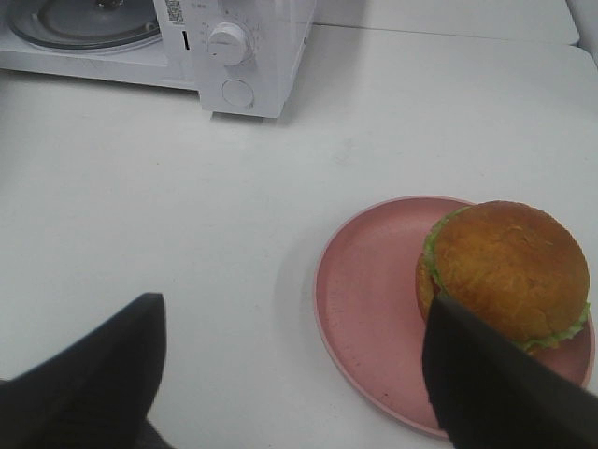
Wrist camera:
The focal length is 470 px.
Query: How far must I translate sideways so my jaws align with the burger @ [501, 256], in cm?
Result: Right: 12.5 cm
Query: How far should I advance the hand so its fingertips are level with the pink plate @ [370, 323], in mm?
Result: 209 mm
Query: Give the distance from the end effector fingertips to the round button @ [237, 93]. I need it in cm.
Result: 41.4 cm
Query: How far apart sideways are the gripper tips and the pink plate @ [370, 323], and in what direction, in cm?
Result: Right: 6.0 cm
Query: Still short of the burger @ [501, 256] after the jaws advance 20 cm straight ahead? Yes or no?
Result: No
